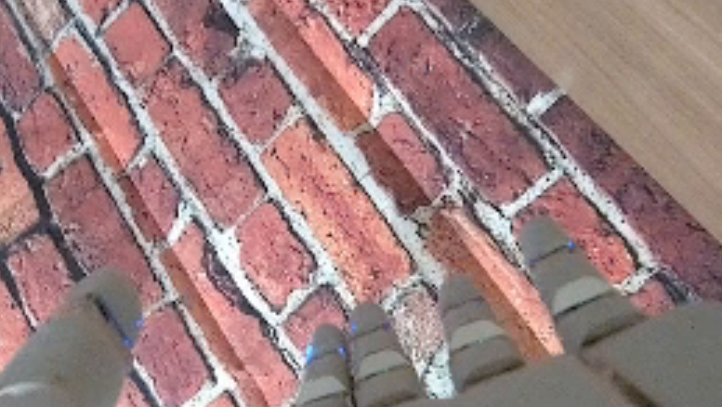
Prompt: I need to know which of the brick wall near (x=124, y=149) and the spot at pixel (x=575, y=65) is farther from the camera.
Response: My answer is the brick wall near (x=124, y=149).

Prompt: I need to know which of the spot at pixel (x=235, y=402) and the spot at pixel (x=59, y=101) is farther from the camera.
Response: My answer is the spot at pixel (x=59, y=101).

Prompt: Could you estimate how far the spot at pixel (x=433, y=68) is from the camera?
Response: The camera is 54.9 cm from the spot at pixel (x=433, y=68).

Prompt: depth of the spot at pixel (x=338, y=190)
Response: Around 55.1 cm.

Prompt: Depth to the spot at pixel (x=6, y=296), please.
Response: Somewhere near 60.0 cm.

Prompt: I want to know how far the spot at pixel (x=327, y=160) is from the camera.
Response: About 56.1 cm.

